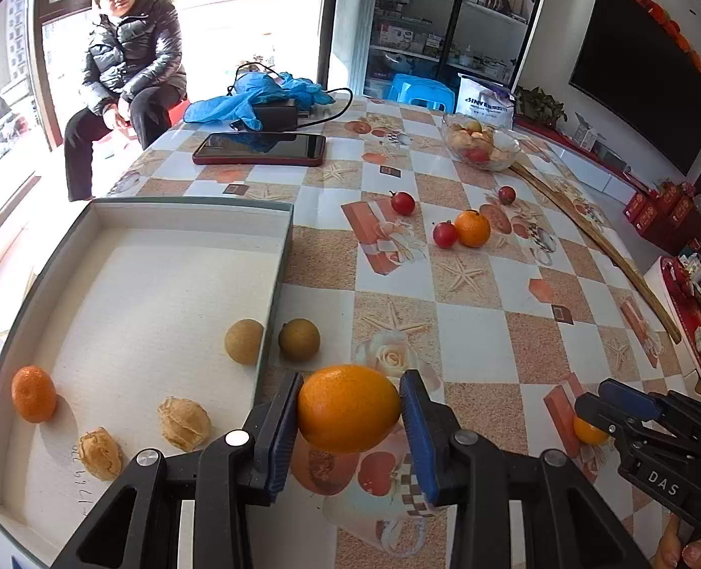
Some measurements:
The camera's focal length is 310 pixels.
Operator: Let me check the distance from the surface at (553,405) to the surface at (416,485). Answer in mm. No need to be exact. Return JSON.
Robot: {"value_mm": 126}
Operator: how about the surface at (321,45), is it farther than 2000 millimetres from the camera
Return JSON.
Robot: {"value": false}
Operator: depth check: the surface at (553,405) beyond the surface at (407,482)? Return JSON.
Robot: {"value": true}
